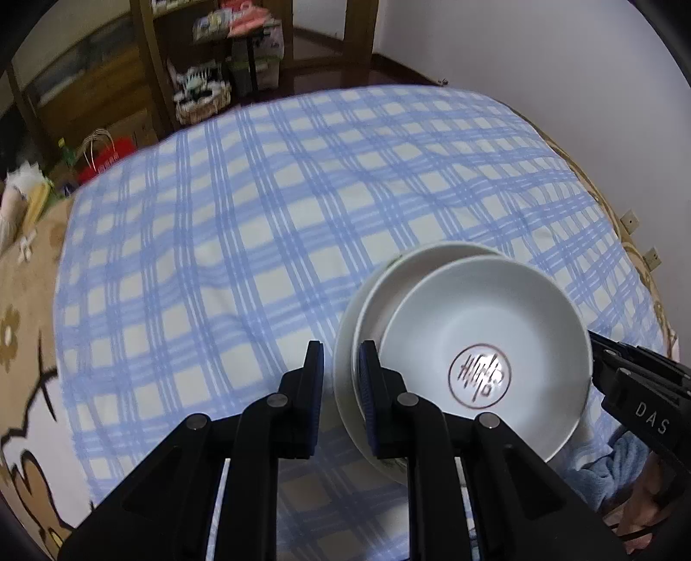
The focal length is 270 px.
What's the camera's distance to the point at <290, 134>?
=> ~30.6 centimeters.
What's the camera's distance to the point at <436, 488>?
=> ~4.2 centimeters.
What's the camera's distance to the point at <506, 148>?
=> ~33.1 centimeters.
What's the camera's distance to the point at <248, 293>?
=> ~21.1 centimeters.
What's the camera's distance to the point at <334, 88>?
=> ~136.5 centimeters.
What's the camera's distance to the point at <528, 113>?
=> ~88.7 centimeters.
